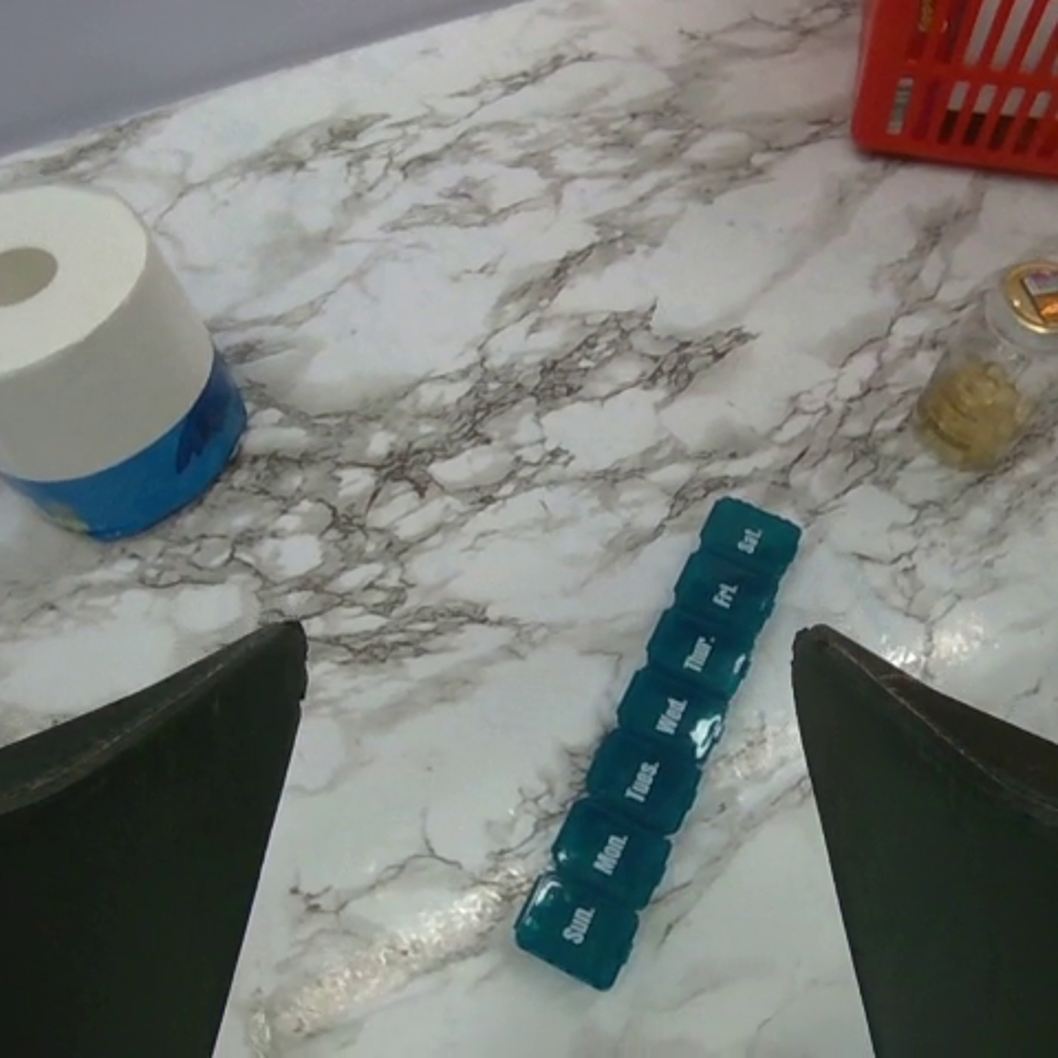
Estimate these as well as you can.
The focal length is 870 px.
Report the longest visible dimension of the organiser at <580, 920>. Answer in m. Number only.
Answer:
0.20
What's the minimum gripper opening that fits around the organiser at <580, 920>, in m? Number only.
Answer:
0.04
